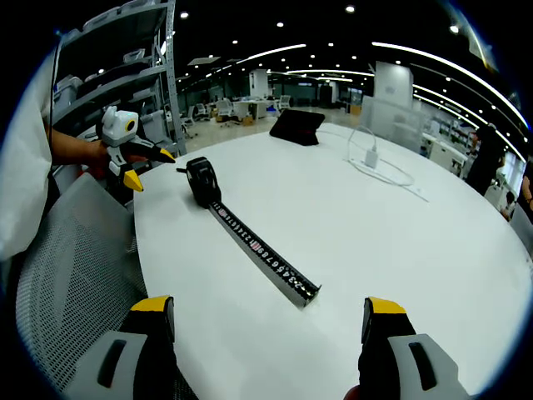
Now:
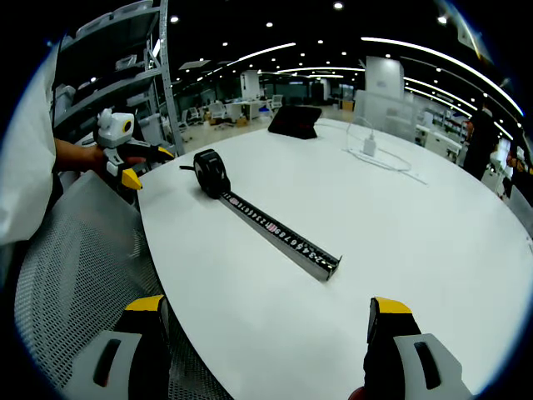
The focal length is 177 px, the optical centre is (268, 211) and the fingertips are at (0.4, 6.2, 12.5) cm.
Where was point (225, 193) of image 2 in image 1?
[215, 203]
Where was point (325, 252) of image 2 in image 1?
[305, 278]
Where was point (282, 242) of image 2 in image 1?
[264, 263]
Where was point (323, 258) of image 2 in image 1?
[303, 284]
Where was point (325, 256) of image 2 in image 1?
[305, 282]
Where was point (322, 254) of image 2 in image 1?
[302, 280]
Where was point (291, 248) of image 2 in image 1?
[272, 271]
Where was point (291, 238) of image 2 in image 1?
[273, 259]
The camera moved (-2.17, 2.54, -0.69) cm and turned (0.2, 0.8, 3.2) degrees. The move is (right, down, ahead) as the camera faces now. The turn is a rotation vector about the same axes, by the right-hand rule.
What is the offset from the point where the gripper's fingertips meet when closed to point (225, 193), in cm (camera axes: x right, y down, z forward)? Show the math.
Same point in image 1: (215, 203)
Lens distortion: small
Corrected for the turn = (215, 203) rotated by (-0.2, -0.8, -3.2) degrees = (212, 207)
Disparity in y = 207 - 193 = 14 px
Pixels from centre = 207 - 211 = -4 px
Depth = (focal length × move down - pixels from centre × move ahead) / disparity = (177 × 2.54 - (-4) × (-0.69)) / 14 = (449.58 - 2.76) / 14 = 446.82 / 14 = 31.9 cm
Right of the camera ≈ -8.1 cm
Down from the camera ≈ -3.3 cm
From the fingertips = (right, down, depth) - fingertips = (-8.1, -3.3, 31.9) - (0.4, 6.2, 12.5) = (-8.5, -9.5, 19.4) cm
Between the fingers? no
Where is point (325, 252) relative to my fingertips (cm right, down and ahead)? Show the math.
Same point in image 1: (305, 278)
Lens distortion: too large to triangulate
Estimated depth ≈ 19.4 cm
Right of the camera ≈ 6.5 cm
Down from the camera ≈ 4.7 cm
From the fingertips = (right, down, depth) - fingertips = (6.5, 4.7, 19.4) - (0.4, 6.2, 12.5) = (6.1, -1.5, 6.9) cm
Between the fingers? no
